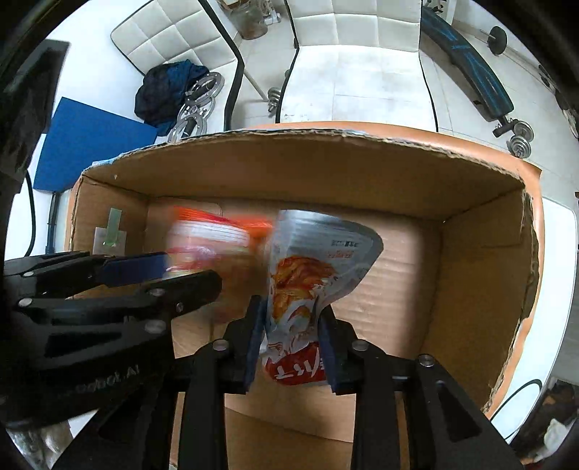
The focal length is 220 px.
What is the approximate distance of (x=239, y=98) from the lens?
0.997m

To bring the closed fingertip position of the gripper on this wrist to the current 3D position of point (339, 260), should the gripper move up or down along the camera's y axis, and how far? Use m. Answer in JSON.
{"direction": "up", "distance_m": 0.030}

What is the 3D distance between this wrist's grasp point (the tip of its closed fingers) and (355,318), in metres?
0.071

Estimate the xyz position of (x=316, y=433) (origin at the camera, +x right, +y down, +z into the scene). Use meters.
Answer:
(0.029, 0.196, 0.170)

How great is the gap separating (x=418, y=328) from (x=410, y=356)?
0.027 m

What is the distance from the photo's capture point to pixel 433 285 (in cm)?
15.2

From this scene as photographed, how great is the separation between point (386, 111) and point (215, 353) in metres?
0.586

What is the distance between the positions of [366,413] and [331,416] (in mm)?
177

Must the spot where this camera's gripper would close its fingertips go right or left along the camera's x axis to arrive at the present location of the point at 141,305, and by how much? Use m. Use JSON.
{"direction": "left", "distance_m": 0.052}

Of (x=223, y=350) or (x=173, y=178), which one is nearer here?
(x=223, y=350)

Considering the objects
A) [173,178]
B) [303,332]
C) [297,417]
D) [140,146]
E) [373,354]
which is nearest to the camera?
[373,354]

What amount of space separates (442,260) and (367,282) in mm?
66

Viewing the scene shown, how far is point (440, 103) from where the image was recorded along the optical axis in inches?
29.30

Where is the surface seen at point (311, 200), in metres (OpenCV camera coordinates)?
(0.018, -0.034, 0.167)

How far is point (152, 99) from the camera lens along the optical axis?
0.550 metres

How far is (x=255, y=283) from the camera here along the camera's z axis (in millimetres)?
167

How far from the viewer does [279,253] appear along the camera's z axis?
9.3 cm

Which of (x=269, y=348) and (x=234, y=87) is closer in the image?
(x=269, y=348)

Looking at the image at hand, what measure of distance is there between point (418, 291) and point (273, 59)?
142.9 cm

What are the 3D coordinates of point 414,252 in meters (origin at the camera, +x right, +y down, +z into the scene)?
(0.101, 0.005, 0.157)

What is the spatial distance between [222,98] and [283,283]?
27.85 inches

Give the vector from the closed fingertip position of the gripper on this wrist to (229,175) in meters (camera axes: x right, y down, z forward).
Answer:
(-0.038, -0.082, 0.006)

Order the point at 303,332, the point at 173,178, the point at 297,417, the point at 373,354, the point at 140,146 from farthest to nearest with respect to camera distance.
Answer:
the point at 140,146 → the point at 297,417 → the point at 173,178 → the point at 303,332 → the point at 373,354

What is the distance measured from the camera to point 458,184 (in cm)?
8.2

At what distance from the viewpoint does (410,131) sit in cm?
16.3

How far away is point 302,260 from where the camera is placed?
0.091 m

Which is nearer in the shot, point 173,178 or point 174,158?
point 174,158
